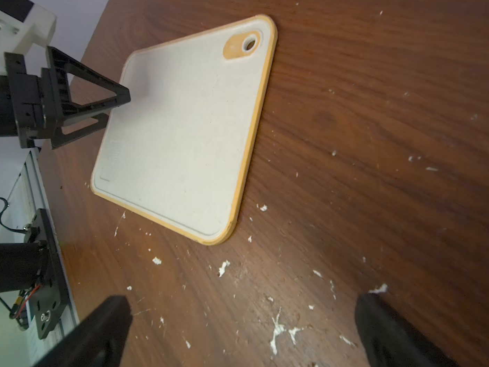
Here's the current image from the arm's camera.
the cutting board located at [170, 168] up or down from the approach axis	down
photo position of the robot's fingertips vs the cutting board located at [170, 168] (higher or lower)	lower
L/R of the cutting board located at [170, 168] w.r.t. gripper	left
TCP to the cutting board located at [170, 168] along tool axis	0.156 meters
